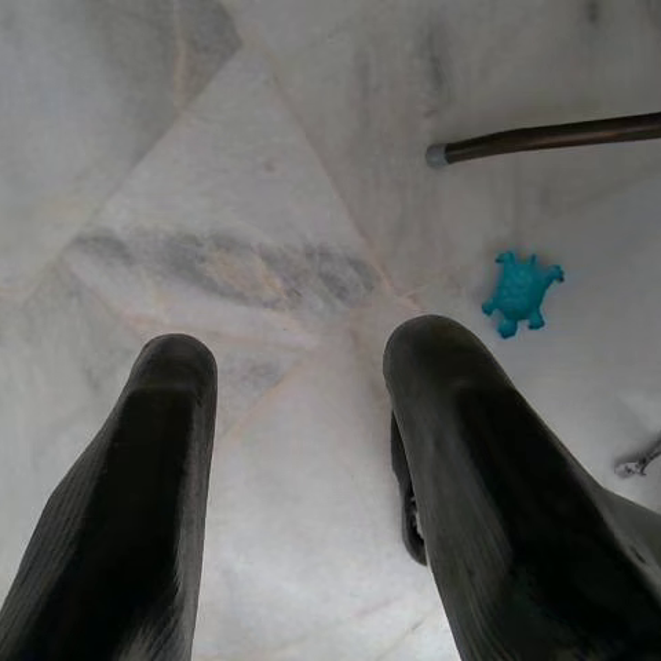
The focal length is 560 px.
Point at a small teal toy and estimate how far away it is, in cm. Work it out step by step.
Pixel: (521, 291)
Opposite edges: (501, 336), (535, 255)
Apparent size = √((535 − 501)² + (336 − 255)²) = 88 px
True size ≈ 9.8 cm
Distance = focal length × true size / apparent size = 560 × 9.8 / 88 = 62.4 cm
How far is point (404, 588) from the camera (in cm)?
65.9
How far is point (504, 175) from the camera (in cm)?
64.4
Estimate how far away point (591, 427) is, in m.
0.62
